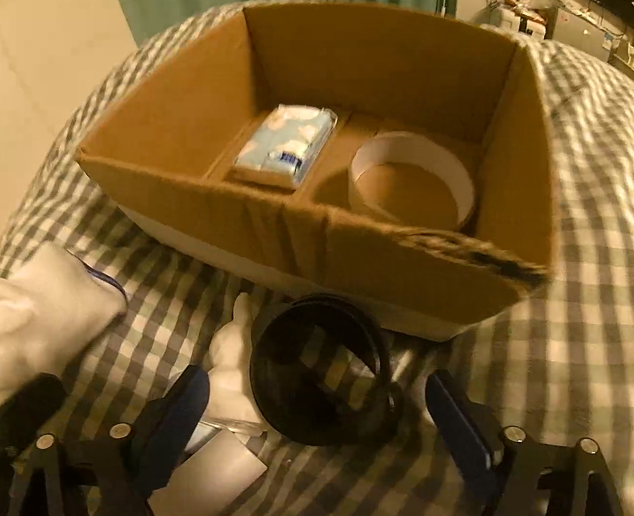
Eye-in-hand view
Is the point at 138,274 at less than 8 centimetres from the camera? no
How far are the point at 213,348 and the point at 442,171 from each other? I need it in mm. roughly 190 millimetres
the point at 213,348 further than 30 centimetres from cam no
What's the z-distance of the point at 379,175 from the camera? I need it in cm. 21.2 centimetres or so.
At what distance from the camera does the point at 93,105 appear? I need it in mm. Close to 262 millimetres.
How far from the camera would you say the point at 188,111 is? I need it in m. It's roughly 0.189 metres from the lens.
